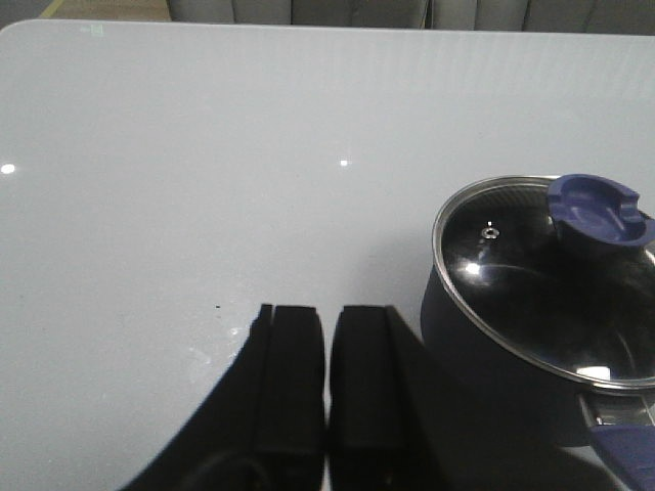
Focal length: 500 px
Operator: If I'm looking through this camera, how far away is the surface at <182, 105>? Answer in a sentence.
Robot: The surface at <182, 105> sits about 0.599 meters away.
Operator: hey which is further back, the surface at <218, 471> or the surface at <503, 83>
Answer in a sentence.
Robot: That would be the surface at <503, 83>.
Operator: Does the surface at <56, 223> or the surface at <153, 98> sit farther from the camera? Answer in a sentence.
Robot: The surface at <153, 98> is further away.
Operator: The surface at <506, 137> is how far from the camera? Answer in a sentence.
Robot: The depth is 0.588 meters.
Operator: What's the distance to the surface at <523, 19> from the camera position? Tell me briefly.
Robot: Maybe 1.087 meters.
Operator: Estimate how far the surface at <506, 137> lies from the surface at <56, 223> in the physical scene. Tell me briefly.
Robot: Estimated: 0.479 meters.
